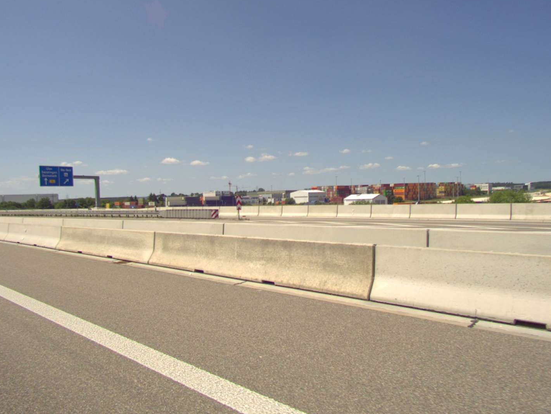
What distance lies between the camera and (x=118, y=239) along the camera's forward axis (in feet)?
35.8

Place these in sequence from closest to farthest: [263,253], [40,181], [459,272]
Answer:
[459,272]
[263,253]
[40,181]

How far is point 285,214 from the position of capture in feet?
134

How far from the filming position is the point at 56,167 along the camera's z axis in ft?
245

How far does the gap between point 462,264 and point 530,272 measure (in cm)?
74

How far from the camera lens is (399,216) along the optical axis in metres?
32.3

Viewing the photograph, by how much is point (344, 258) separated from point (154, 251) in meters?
5.42

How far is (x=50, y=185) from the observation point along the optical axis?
73.9 metres

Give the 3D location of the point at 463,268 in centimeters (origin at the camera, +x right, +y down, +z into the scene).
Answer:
(248, 79, 524)

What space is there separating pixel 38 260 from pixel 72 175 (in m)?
74.2

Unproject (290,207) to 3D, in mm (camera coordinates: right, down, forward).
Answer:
(1511, -5, 40591)

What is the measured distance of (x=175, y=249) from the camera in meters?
9.14

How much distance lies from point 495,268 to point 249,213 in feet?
132

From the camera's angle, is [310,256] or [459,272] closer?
[459,272]

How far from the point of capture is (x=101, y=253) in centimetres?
1127

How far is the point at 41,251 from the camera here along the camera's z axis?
43.6 ft

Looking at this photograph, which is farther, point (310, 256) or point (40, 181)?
point (40, 181)

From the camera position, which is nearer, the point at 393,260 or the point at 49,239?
the point at 393,260

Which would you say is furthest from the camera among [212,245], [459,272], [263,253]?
[212,245]

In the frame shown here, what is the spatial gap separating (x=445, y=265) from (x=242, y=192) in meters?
29.7

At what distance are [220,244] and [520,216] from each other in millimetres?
25357

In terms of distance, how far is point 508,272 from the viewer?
16.2 feet

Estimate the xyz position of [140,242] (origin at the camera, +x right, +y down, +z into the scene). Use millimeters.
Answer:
(-3607, 931, 10146)
